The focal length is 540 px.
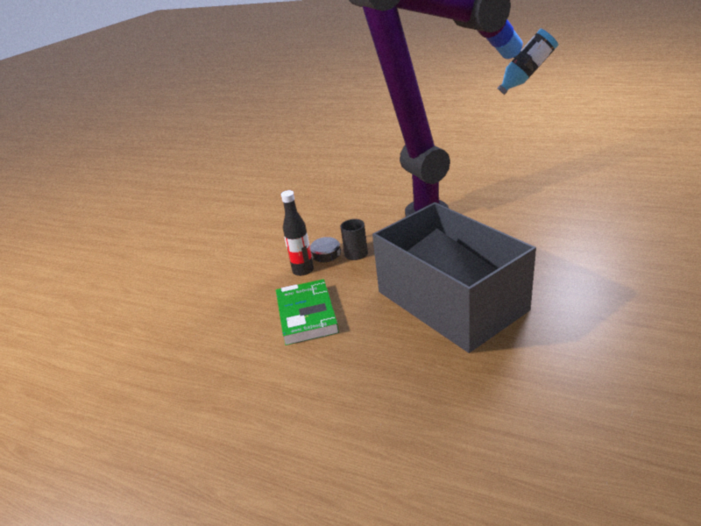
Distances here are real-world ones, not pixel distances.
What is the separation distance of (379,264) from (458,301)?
10.10 inches

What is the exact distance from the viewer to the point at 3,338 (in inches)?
53.47

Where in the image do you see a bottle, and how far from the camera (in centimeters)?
(296,238), 136.6 centimeters

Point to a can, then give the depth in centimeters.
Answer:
[325,249], 146.1 centimeters

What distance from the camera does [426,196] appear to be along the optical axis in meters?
1.52

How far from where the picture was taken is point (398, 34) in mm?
1248

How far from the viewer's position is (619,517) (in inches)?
31.68

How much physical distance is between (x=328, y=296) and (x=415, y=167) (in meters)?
0.45

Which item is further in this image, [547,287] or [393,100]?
[393,100]

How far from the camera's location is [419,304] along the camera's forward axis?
1202mm

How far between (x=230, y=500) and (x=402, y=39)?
1046 mm

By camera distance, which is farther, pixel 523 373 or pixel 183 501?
pixel 523 373

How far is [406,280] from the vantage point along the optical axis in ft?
3.95

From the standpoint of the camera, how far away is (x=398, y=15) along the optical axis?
4.060 feet

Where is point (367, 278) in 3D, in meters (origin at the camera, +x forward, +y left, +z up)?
(1.387, -0.044, -0.040)

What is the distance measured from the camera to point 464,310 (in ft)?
3.51

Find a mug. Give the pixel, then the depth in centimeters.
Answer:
[354,239], 142.5 centimeters

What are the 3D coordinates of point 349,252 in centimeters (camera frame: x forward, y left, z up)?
(145.4, 0.4, 2.7)

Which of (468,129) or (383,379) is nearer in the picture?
(383,379)

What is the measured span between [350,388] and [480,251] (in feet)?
1.48
